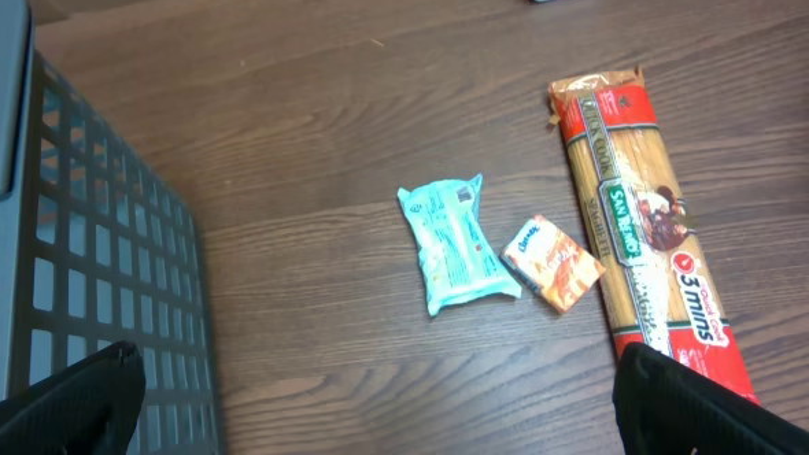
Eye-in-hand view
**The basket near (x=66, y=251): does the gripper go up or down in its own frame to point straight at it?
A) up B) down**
B

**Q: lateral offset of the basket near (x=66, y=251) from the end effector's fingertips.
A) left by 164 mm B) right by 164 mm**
A

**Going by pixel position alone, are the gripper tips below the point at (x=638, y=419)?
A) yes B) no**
B

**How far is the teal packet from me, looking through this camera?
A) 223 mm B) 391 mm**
B

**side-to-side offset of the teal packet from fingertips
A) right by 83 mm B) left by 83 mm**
A

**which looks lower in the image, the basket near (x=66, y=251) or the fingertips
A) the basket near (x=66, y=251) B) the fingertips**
B

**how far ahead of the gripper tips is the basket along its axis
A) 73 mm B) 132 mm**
B

